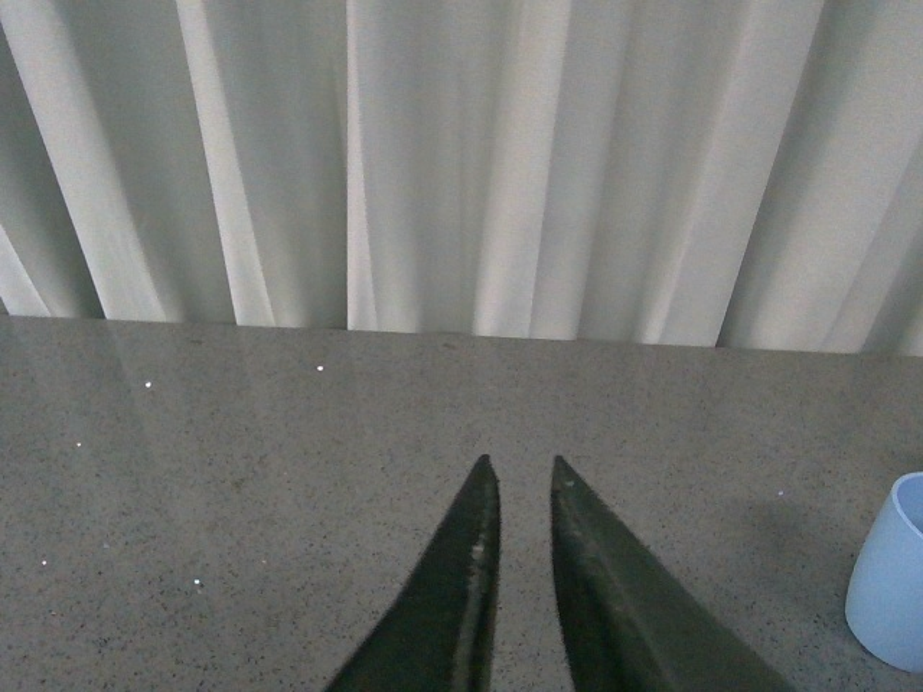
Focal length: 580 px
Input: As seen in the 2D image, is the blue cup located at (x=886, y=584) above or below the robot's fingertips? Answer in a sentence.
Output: In the 2D image, the blue cup located at (x=886, y=584) is below the robot's fingertips.
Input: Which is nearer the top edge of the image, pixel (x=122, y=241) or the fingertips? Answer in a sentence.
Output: Pixel (x=122, y=241) is closer to the top edge than the fingertips.
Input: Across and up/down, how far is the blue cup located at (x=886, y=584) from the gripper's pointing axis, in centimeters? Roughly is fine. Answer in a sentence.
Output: To center the blue cup located at (x=886, y=584) on the tool axis, the gripper moves 24 cm to the right and 22 cm down.
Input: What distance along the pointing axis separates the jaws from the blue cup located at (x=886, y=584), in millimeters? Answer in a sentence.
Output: Measured along the approach axis, the fingertips are short of the blue cup located at (x=886, y=584) by 145 mm.
